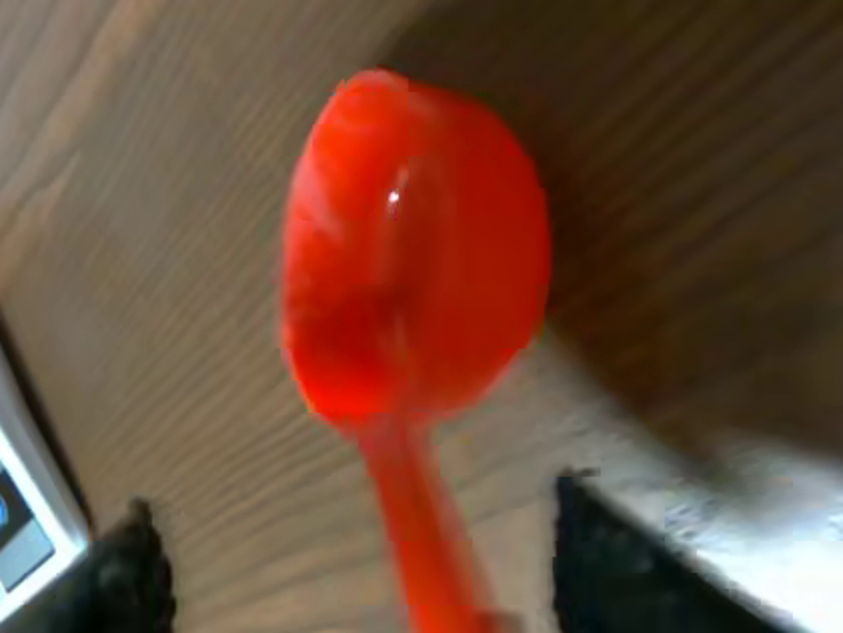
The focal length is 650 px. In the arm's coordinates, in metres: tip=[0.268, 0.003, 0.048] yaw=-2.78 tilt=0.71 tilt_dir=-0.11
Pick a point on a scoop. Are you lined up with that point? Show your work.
Scoop: at (417, 227)
Going straight down, the gripper lands at: (510, 450)
Offset right in the picture ≈ 0.003 m
Offset up in the picture ≈ 0.048 m
Picture right, in the arm's axes = (cos(yaw), sin(yaw)) = (cos(-2.78), sin(-2.78)) = (-0.935, -0.354)
Picture up, in the arm's axes = (-sin(yaw), cos(yaw)) = (0.354, -0.935)
Move = offset right × picture right + offset up × picture up = 0.003 × (-0.935, -0.354) + 0.048 × (0.354, -0.935) = (0.014, -0.046) m
New position = tip + move = (0.268, 0.003) + (0.014, -0.046) = (0.282, -0.043) m
Length of the move = √(0.014² + (-0.046)²) = 0.048 m
Lined up (within 0.02 m)? 0.048 ≥ 0.02, so no
